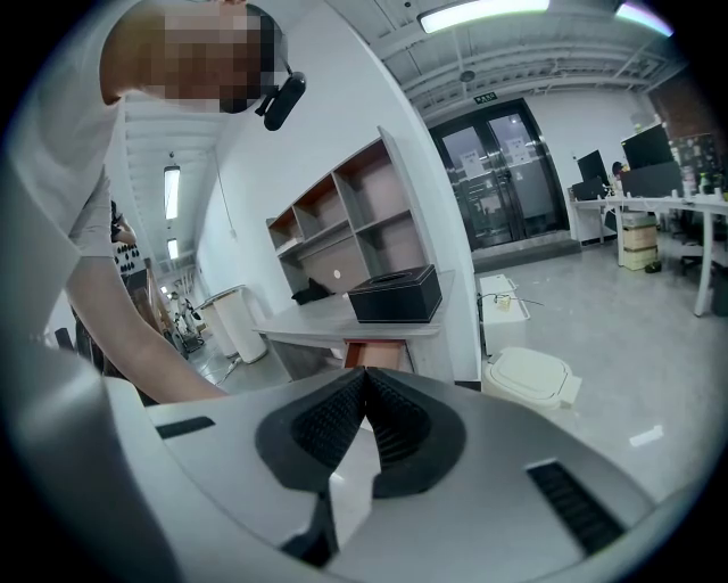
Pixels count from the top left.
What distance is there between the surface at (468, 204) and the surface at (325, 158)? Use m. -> Roughly 2.917 m
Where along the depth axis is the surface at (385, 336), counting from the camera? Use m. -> Roughly 0.373 m
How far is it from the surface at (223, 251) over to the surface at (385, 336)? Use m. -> Roughly 2.759 m
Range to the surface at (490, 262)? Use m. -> Roughly 2.645 m
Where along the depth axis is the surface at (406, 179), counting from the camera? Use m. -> Roughly 0.578 m
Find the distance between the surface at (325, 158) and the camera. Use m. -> Roughly 0.795 m
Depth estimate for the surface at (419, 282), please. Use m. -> Roughly 0.338 m
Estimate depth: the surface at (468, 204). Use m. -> Roughly 2.719 m
